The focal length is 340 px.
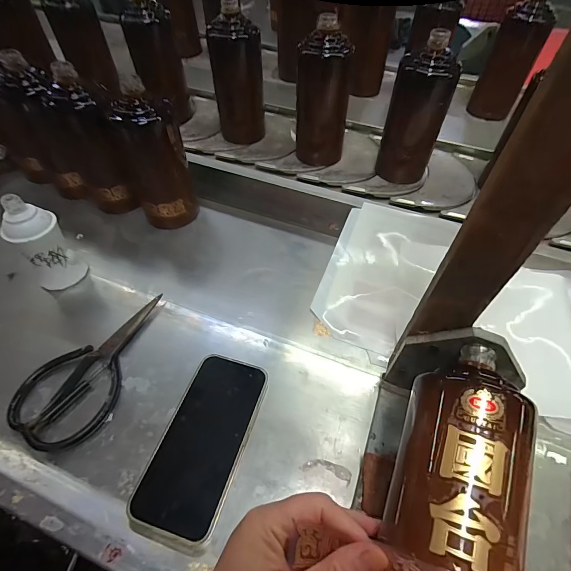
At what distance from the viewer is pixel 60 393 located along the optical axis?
0.354m

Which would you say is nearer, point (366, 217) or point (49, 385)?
point (49, 385)

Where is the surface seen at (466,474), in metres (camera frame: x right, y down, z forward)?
(0.106, 0.111, 0.194)

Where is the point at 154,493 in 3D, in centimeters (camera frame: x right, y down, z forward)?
(-11.2, 17.7, 28.9)

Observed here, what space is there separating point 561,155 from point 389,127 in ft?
1.265

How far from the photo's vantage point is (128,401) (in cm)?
35.3

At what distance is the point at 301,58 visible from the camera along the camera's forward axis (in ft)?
1.567

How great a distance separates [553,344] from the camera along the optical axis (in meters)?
0.373

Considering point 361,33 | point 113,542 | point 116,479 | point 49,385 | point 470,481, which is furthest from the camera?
point 361,33

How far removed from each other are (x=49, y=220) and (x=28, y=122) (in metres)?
0.188

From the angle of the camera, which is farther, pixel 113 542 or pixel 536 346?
pixel 536 346

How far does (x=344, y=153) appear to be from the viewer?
596 mm

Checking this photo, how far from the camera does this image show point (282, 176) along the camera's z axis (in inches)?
21.72

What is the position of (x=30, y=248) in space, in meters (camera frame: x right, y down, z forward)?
(-0.289, -0.042, 0.395)

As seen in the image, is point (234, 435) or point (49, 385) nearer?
point (234, 435)

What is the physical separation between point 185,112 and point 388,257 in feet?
1.579

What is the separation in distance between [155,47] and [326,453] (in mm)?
650

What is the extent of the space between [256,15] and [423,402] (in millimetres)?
1409

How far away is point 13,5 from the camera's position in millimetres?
629

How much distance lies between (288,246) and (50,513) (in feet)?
1.266

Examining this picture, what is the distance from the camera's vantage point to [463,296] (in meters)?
0.239

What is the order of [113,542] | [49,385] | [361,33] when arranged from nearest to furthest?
[113,542] → [49,385] → [361,33]

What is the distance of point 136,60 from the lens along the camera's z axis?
1.908 ft
